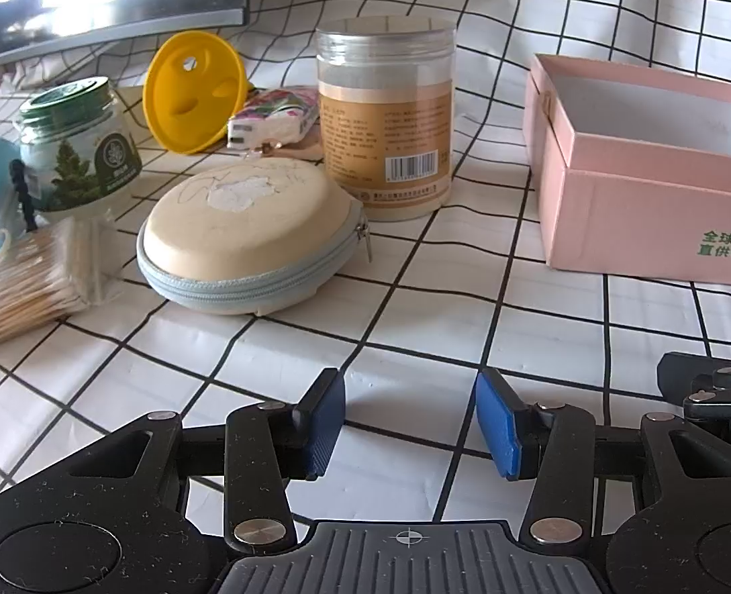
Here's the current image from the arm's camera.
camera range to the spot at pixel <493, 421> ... 12 centimeters
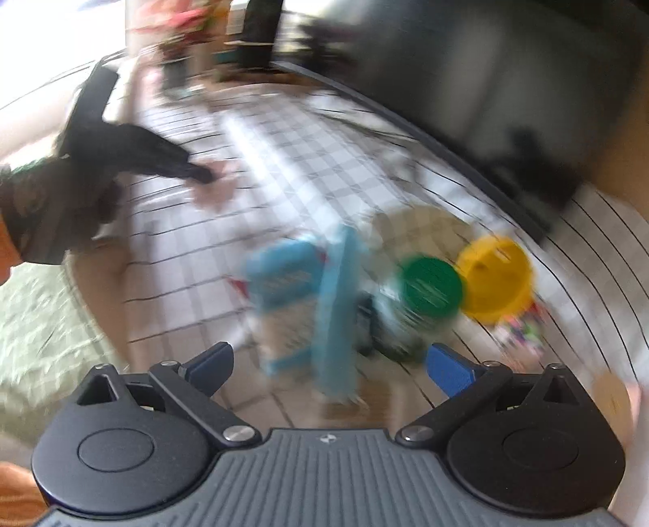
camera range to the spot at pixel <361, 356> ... 27 centimeters
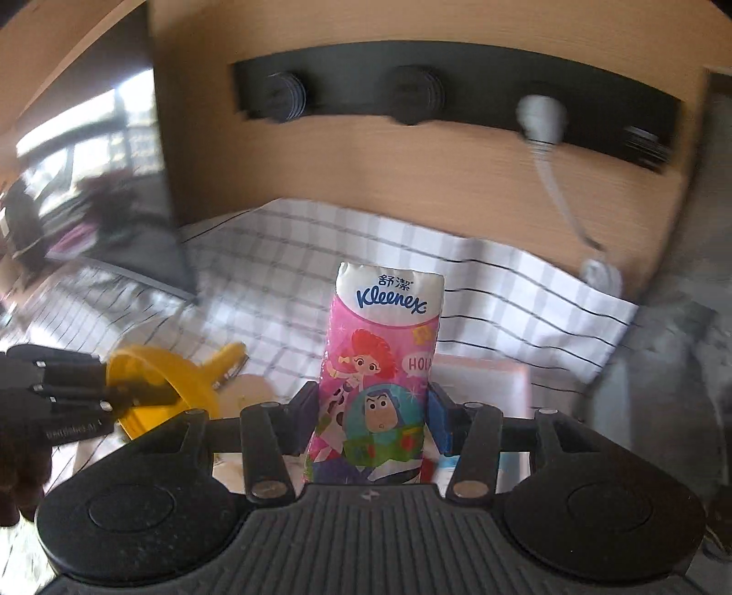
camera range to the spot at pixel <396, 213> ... 40 centimeters
